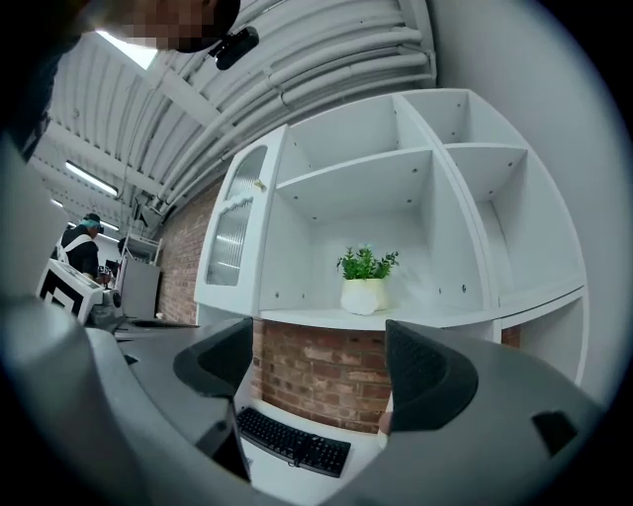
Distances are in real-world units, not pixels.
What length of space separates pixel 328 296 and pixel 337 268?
0.099 m

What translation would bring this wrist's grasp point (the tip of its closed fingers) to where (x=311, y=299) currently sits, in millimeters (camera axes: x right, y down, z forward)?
(-12, 116, 385)

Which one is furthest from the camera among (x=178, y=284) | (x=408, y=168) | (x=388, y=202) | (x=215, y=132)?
(x=178, y=284)

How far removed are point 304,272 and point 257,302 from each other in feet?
0.693

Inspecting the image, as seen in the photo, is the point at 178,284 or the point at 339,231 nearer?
the point at 339,231

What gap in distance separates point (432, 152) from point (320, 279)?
1.533 feet

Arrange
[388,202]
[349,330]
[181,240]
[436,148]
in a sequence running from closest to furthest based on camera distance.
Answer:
[436,148], [388,202], [349,330], [181,240]

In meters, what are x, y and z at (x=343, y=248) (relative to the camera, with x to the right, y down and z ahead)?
(0.092, -0.005, 0.502)

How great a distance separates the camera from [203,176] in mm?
1377

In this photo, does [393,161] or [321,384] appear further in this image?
[321,384]

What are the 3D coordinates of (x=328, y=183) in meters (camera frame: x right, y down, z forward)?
(0.031, -0.168, 0.357)

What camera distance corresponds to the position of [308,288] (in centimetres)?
48.7

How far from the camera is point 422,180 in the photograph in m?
0.312

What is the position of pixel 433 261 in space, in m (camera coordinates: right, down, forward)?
(0.317, 0.031, 0.345)

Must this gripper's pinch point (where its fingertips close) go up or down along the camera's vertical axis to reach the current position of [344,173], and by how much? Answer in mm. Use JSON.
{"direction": "up", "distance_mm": 231}

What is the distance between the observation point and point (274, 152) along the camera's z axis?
413mm

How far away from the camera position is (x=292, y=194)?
398mm

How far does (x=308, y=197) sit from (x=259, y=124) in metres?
1.122

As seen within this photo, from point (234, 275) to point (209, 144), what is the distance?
5.162 feet

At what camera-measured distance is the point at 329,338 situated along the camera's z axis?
494mm

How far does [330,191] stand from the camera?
1.264 feet

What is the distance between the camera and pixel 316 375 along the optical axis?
466 mm

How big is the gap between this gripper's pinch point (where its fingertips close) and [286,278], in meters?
0.289

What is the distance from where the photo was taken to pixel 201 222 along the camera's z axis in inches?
50.56

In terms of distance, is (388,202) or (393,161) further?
(388,202)

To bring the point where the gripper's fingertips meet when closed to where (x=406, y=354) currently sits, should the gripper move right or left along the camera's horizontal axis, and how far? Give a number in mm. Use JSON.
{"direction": "right", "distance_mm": 51}

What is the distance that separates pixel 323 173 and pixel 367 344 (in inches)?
20.82
